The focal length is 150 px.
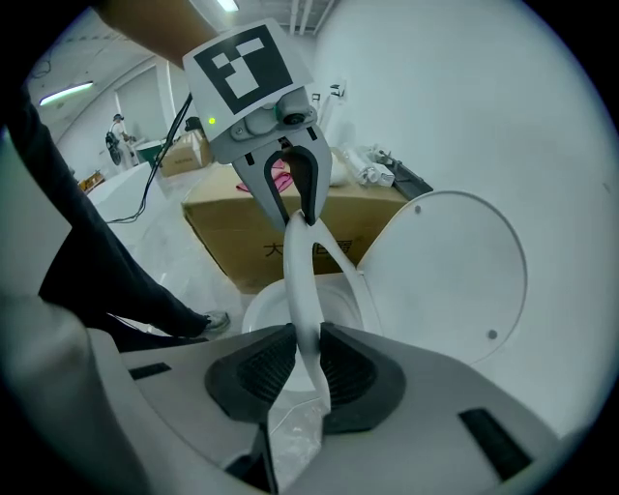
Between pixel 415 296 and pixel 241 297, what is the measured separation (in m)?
0.876

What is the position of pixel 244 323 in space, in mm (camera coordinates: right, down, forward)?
(-195, 222, 383)

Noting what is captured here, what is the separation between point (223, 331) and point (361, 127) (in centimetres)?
155.2

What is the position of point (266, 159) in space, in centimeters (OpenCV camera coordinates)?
(-4.2, -8.6, 12.4)

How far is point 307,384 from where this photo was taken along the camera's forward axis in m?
0.316

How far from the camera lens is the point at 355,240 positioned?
0.549m

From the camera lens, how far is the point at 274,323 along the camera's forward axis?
45.6cm

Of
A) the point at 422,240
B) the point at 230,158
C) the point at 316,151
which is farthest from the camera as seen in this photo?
the point at 422,240

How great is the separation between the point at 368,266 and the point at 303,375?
0.380 m

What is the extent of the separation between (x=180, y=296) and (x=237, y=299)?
0.472 m

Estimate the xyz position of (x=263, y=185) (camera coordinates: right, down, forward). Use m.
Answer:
(-0.046, -0.063, 0.135)

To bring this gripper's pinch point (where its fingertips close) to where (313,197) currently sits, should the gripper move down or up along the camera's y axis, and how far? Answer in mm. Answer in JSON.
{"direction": "up", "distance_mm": 112}

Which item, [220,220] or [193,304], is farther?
[193,304]

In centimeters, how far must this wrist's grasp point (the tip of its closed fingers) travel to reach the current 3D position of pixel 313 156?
15.6

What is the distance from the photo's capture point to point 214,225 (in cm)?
40.2

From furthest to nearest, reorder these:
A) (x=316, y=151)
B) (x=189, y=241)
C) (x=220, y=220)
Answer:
(x=189, y=241) > (x=220, y=220) > (x=316, y=151)

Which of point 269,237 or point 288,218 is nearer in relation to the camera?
point 288,218

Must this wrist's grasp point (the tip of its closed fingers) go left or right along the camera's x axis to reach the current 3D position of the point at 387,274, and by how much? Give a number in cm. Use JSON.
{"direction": "right", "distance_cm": 22.1}

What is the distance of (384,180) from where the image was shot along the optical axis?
0.475 m

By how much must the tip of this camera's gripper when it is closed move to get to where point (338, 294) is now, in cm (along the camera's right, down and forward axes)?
(11.3, 11.6, 40.7)

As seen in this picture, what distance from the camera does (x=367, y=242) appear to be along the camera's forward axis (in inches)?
22.20

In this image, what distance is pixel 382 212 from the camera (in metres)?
0.453

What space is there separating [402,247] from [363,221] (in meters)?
0.185

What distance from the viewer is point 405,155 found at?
509 millimetres

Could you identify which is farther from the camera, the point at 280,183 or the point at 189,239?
the point at 189,239

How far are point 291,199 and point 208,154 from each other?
2.897 meters

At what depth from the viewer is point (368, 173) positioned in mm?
461
